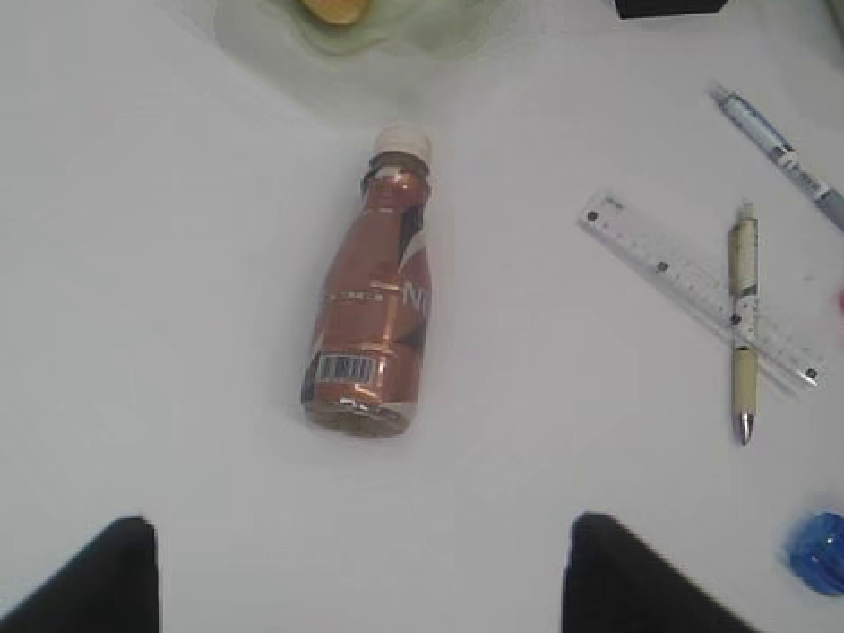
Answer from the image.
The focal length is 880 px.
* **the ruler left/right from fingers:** right: 6.9 inches
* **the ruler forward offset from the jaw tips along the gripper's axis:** 15.9 inches
